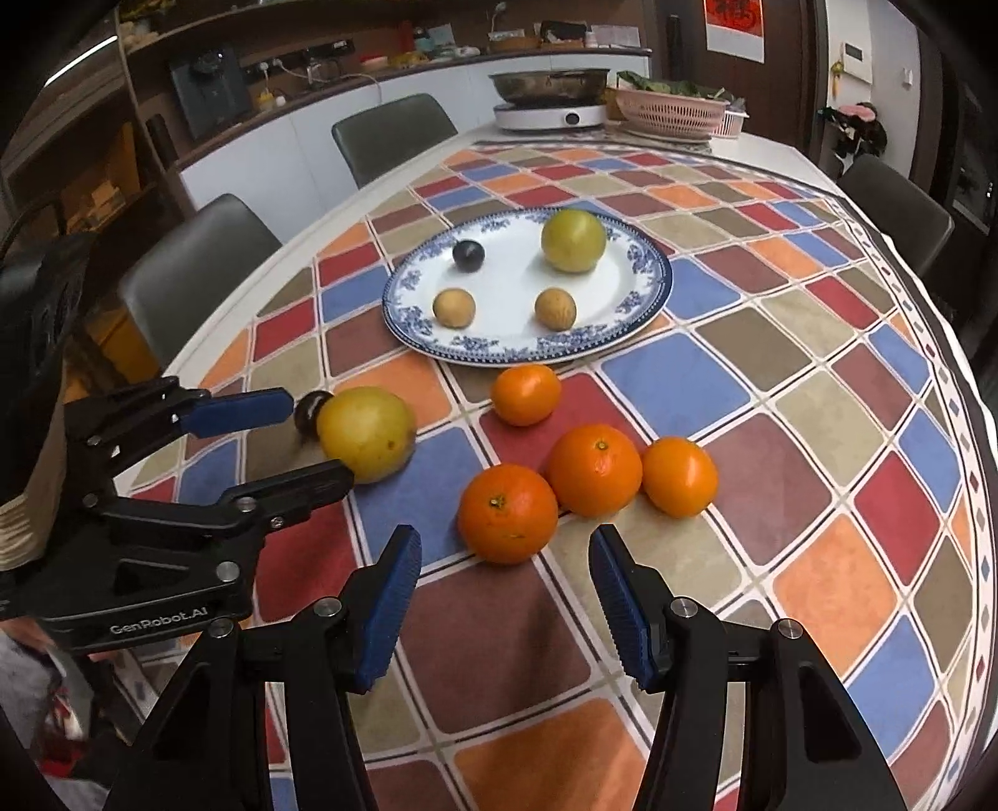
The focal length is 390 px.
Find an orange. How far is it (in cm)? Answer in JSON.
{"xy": [594, 466], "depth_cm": 14.6}
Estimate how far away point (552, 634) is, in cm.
13.8
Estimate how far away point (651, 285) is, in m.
0.235
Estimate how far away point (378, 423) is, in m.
0.164
